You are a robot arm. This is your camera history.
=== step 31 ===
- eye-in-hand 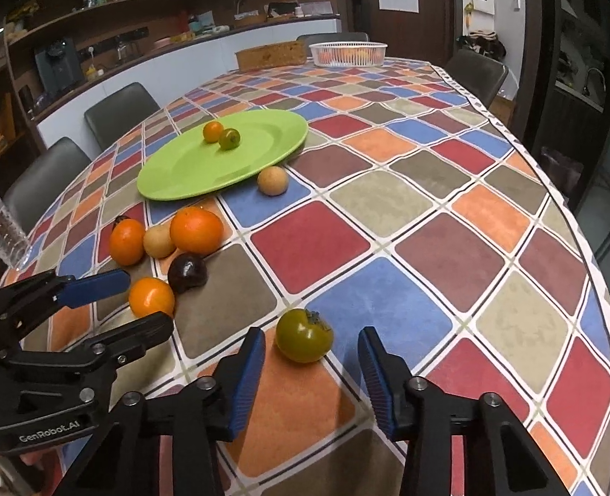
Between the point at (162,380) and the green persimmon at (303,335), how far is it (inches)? 3.8
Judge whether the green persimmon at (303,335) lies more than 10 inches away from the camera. nope
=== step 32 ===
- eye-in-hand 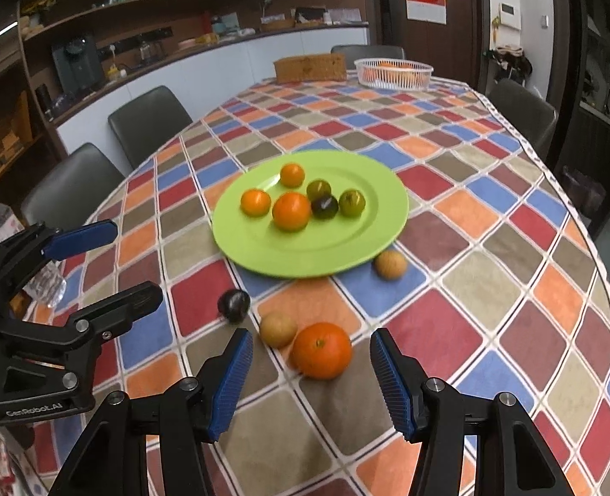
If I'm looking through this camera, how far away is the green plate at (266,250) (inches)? 9.9
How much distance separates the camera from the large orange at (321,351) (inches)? 6.3
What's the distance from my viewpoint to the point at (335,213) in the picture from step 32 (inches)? 10.8
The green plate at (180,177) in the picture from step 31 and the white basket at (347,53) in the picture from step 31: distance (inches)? 25.8
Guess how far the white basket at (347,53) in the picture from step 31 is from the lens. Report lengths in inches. 24.2
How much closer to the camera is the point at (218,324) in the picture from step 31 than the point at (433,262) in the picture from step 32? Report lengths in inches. 3.1
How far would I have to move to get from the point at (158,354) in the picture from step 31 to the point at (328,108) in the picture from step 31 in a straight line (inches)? 15.9
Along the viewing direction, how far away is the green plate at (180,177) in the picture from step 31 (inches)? 10.9
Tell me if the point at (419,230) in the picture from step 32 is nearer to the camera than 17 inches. yep
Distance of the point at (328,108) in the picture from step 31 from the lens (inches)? 15.1
